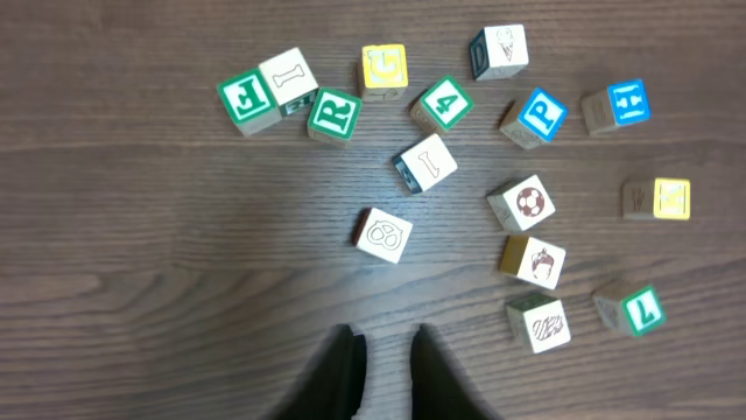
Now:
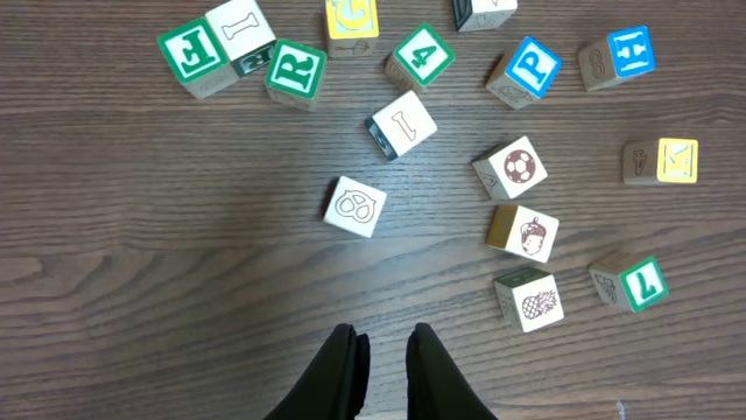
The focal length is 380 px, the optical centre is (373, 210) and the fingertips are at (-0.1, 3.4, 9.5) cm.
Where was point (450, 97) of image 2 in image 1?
[467, 138]
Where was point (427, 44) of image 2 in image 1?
[449, 94]
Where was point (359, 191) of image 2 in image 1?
[388, 221]
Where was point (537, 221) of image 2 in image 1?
[546, 251]
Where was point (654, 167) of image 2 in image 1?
[651, 204]
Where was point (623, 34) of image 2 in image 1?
[621, 87]
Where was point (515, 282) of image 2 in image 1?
[526, 307]
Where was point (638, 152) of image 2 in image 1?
[636, 190]
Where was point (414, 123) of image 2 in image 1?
[437, 162]
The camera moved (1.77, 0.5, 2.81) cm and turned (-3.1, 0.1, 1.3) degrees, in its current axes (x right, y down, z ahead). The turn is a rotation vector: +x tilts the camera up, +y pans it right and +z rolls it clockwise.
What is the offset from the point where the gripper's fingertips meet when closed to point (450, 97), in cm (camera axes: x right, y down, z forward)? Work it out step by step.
Match in image 1: (467, 138)
Lens distortion: small
With the camera's turn undone = (467, 138) rotated by (3.1, -0.1, -1.3) degrees = (466, 114)
Parallax in y = 114 - 97 = 17 px
Pixels from centre = 114 - 210 = -96 px
Depth = (focal length × move down - pixels from centre × move ahead) / parallax = (380 × 0.5 - (-96) × 2.81) / 17 = (190 - (-269.76)) / 17 = 459.76 / 17 = 27.0 cm
Right of the camera = (x - centre x) × depth / focal length = (450 - 373) × 27.0 / 380 = 5.5 cm
Down from the camera = (y - centre y) × depth / focal length = (97 - 210) × 27.0 / 380 = -8.0 cm
Offset = (right, down, depth) - fingertips = (5.5, -8.0, 27.0) - (-0.1, 3.4, 9.5) = (5.6, -11.4, 17.5) cm
Would closing now pinch that exact spot? no
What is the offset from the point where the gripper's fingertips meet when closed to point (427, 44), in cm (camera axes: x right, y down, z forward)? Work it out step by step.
Match in image 1: (449, 94)
Lens distortion: small
With the camera's turn undone = (449, 94) rotated by (3.1, -0.1, -1.3) degrees = (447, 69)
Parallax in y = 69 - 44 = 25 px
Pixels from centre = 69 - 210 = -141 px
Depth = (focal length × move down - pixels from centre × move ahead) / parallax = (380 × 0.5 - (-141) × 2.81) / 25 = (190 - (-396.21)) / 25 = 586.21 / 25 = 23.4 cm
Right of the camera = (x - centre x) × depth / focal length = (427 - 373) × 23.4 / 380 = 3.3 cm
Down from the camera = (y - centre y) × depth / focal length = (44 - 210) × 23.4 / 380 = -10.2 cm
Offset = (right, down, depth) - fingertips = (3.3, -10.2, 23.4) - (-0.1, 3.4, 9.5) = (3.4, -13.6, 13.9) cm
Would closing now pinch that exact spot? no
